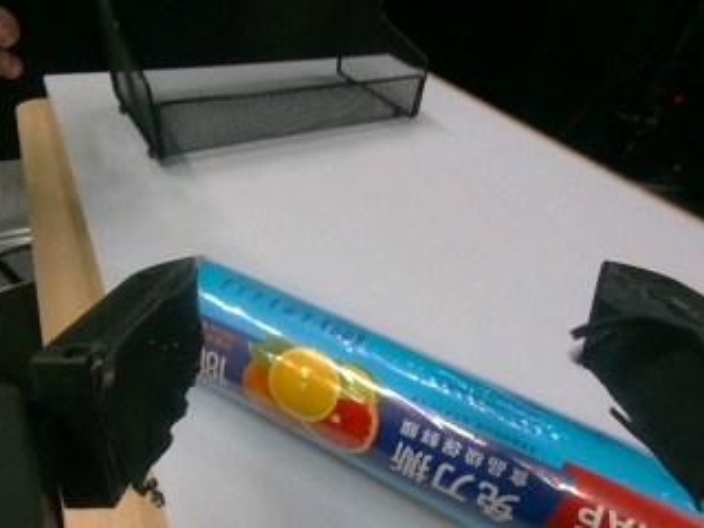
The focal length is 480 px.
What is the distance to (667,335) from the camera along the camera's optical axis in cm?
7.2

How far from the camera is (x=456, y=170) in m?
0.494

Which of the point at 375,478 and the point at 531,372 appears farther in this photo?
the point at 531,372

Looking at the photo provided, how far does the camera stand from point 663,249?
42.0 centimetres

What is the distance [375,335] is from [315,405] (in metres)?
0.042

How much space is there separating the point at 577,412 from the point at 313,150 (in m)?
0.342

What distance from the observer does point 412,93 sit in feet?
1.816

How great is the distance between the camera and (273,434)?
0.792 ft

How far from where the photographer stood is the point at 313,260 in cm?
35.4

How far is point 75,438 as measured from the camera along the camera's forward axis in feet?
0.199

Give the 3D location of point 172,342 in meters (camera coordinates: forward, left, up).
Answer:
(0.077, 0.029, -0.013)

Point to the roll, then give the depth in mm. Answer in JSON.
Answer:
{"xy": [375, 405], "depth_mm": 199}

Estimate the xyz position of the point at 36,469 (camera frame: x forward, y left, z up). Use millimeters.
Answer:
(48, 32, -21)

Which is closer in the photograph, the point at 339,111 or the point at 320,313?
the point at 320,313

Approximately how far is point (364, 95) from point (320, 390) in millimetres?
394

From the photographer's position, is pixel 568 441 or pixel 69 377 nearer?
pixel 69 377

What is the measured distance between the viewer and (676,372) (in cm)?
7.1

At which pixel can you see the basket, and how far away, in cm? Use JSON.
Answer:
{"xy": [265, 93], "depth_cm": 45.3}

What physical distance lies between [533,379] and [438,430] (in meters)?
0.123
